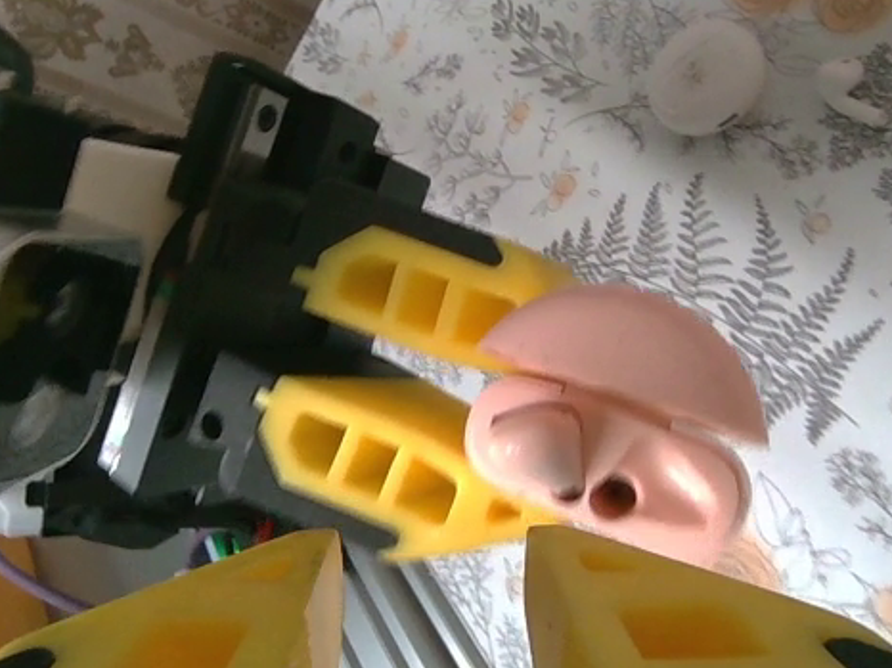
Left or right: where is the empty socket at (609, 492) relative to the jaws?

right

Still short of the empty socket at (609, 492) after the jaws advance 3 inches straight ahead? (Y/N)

N

